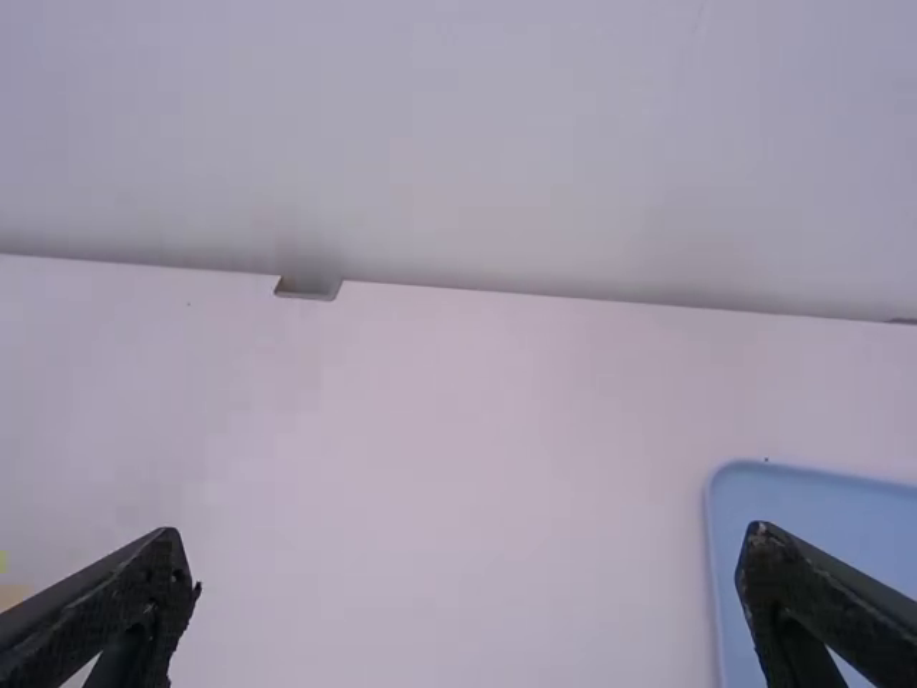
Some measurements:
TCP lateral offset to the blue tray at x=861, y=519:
right 10.9 in
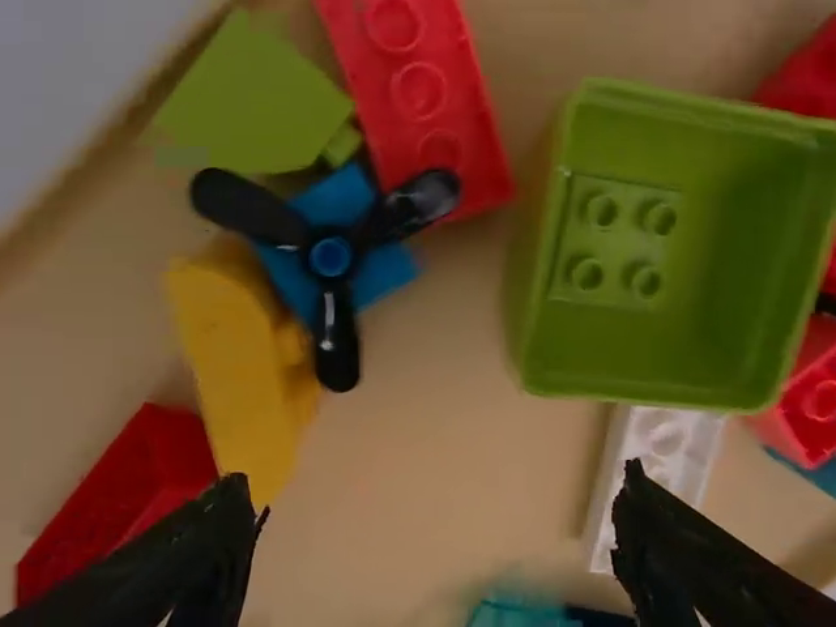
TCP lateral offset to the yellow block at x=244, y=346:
left 1.7 in
